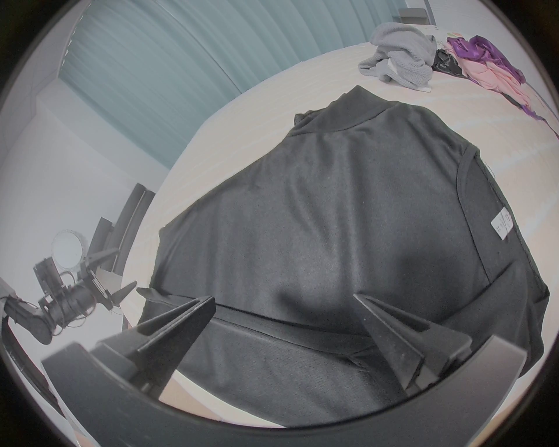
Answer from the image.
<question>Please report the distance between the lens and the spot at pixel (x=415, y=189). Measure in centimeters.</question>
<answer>Close to 10.8 centimeters.</answer>
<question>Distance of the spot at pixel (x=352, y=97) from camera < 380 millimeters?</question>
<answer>Yes.</answer>
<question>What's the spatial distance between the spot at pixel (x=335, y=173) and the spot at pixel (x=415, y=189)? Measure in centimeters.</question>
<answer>Looks like 8.4 centimeters.</answer>
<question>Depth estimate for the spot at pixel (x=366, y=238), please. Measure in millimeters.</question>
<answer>About 116 millimeters.</answer>
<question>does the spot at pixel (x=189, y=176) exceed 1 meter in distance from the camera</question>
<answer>No.</answer>
